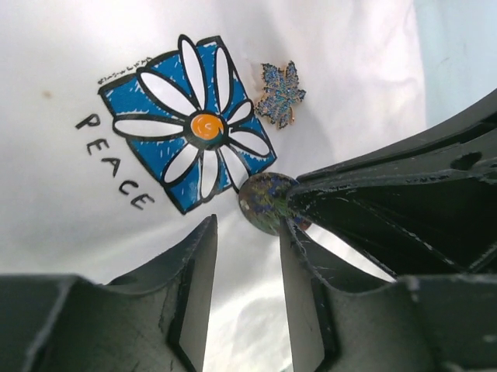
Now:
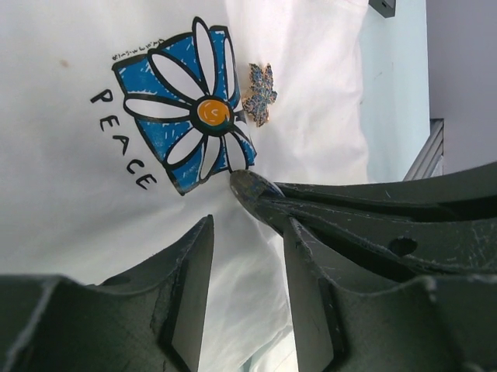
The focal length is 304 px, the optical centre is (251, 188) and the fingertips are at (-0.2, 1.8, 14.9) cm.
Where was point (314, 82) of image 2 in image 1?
[348, 75]
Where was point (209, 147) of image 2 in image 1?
[206, 162]
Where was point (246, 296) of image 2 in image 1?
[255, 321]
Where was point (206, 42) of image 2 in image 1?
[193, 58]
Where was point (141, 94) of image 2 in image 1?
[132, 115]
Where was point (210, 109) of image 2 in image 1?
[204, 124]
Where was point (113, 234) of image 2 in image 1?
[108, 255]
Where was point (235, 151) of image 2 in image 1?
[235, 164]
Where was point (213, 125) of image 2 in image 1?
[207, 140]
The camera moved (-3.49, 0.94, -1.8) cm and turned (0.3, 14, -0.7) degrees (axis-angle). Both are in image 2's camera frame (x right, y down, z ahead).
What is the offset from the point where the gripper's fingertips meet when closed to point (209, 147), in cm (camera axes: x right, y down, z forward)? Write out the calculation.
In image 1: (206, 162)
Lens distortion: small
With the camera's turn undone = (206, 162) rotated by (-0.3, -14, 0.7) degrees = (126, 161)
Parallax in x = 126 − 209 = -83 px
Pixels from centre = 126 − 251 = -125 px
Depth = (focal length × move right − pixels from centre × move ahead) ÷ parallax = (304 × (-3.49) − (-125) × (-1.8)) ÷ (-83) = (-1060.96 − 225) ÷ (-83) = -1285.96 ÷ (-83) = 15.5 cm
Right of the camera = (x − centre x) × depth ÷ focal length = (209 − 251) × 15.5 ÷ 304 = -2.1 cm
Down from the camera = (y − centre y) × depth ÷ focal length = (147 − 188) × 15.5 ÷ 304 = -2.1 cm
From the fingertips = (right, down, depth) − fingertips = (-2.1, -2.1, 15.5) − (-0.2, 1.8, 14.9) = (-1.9, -3.9, 0.6) cm
If I closed now, would that point be between the fingertips? no
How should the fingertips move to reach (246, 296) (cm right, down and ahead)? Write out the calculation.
In image 1: (255, 321)
Lens distortion: small
With the camera's turn undone = (255, 321) rotated by (-0.3, -14, 0.7) degrees = (178, 326)
Parallax in x = 178 − 246 = -68 px
Pixels from centre = 178 − 251 = -73 px
Depth = (focal length × move right − pixels from centre × move ahead) ÷ parallax = (304 × (-3.49) − (-73) × (-1.8)) ÷ (-68) = (-1060.96 − 131.4) ÷ (-68) = -1192.36 ÷ (-68) = 17.5 cm
Right of the camera = (x − centre x) × depth ÷ focal length = (246 − 251) × 17.5 ÷ 304 = -0.3 cm
Down from the camera = (y − centre y) × depth ÷ focal length = (296 − 188) × 17.5 ÷ 304 = 6.2 cm
From the fingertips = (right, down, depth) − fingertips = (-0.3, 6.2, 17.5) − (-0.2, 1.8, 14.9) = (-0.1, 4.4, 2.6) cm
If I closed now, would that point be between the fingertips? no
